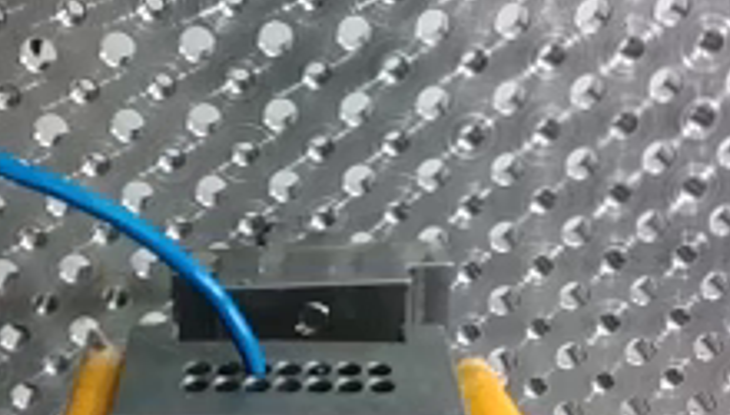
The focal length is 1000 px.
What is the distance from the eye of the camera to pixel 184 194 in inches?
10.47

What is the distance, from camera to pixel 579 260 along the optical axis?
0.941ft

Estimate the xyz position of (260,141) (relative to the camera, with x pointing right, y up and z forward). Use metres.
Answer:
(-0.028, 0.018, 0.263)

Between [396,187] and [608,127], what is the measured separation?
0.190ft

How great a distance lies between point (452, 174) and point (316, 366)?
0.502ft

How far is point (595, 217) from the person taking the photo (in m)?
0.282

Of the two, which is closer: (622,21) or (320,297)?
(320,297)

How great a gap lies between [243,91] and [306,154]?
24 millimetres

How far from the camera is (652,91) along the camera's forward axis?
27.0 cm

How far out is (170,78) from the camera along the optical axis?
0.844 ft

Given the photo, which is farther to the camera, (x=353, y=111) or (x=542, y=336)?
(x=542, y=336)

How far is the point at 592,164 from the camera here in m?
0.277

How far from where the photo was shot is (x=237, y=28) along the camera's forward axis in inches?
9.89

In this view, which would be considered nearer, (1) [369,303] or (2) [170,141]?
(1) [369,303]

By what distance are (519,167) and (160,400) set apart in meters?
0.171

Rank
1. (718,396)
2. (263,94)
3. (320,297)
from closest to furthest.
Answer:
(320,297) < (263,94) < (718,396)

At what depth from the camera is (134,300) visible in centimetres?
27.6

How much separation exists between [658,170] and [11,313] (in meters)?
0.183

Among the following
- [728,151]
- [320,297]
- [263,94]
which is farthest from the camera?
[728,151]

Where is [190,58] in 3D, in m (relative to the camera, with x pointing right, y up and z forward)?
(-0.044, 0.038, 0.253)

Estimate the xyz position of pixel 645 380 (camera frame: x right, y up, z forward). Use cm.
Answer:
(8.3, -5.1, 30.5)

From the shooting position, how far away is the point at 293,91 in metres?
0.259
